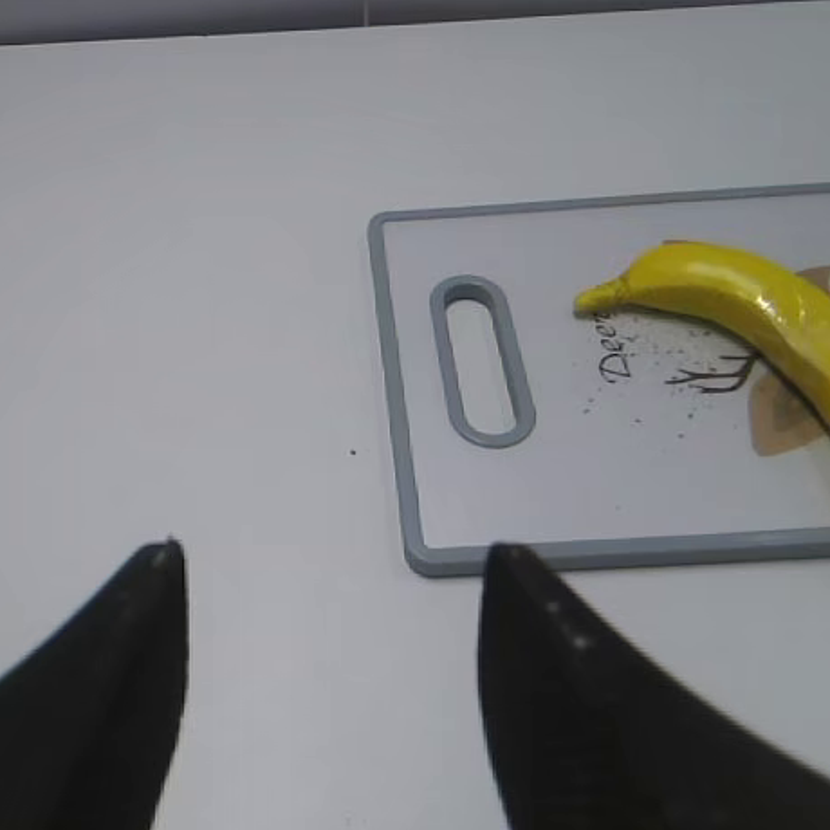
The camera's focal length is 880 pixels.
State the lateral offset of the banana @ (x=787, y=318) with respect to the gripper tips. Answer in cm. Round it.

I'd say 21 centimeters right.

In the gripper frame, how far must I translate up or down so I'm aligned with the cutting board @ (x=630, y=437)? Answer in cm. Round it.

Shift 10 centimeters down.

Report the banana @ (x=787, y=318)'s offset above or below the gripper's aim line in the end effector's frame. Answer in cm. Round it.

It's 5 centimeters down.

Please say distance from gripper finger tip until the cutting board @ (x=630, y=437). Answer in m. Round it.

About 0.32 meters from the cutting board @ (x=630, y=437).

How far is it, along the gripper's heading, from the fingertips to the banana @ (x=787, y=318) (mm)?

I'd say 290 millimeters.

